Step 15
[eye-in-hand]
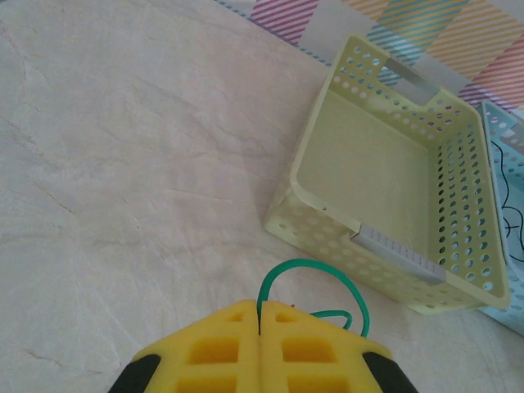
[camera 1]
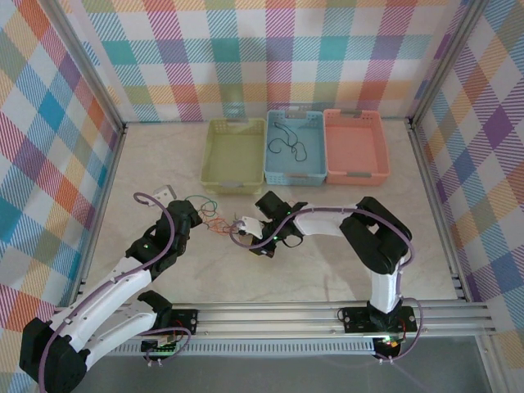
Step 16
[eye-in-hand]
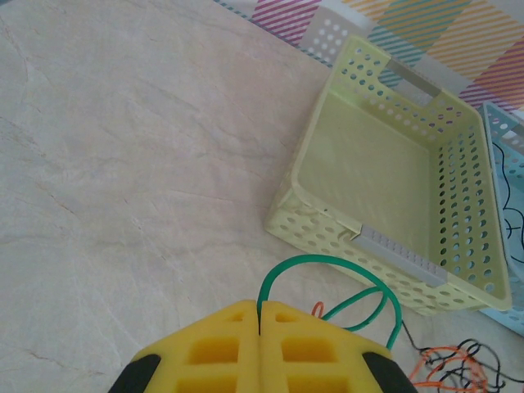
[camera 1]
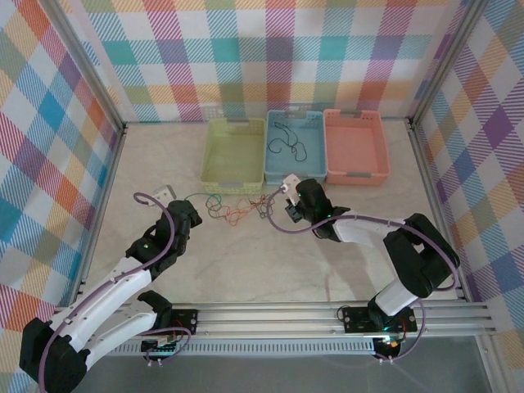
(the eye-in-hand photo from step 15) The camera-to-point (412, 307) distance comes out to 315 millimetres.
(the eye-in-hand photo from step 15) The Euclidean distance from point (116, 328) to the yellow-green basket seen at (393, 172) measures 362 millimetres.
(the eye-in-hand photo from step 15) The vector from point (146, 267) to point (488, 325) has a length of 362 millimetres.
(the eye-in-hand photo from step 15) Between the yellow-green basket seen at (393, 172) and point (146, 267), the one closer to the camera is point (146, 267).
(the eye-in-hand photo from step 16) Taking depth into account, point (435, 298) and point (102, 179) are 310 millimetres apart.
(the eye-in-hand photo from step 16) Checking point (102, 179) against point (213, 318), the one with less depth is point (213, 318).
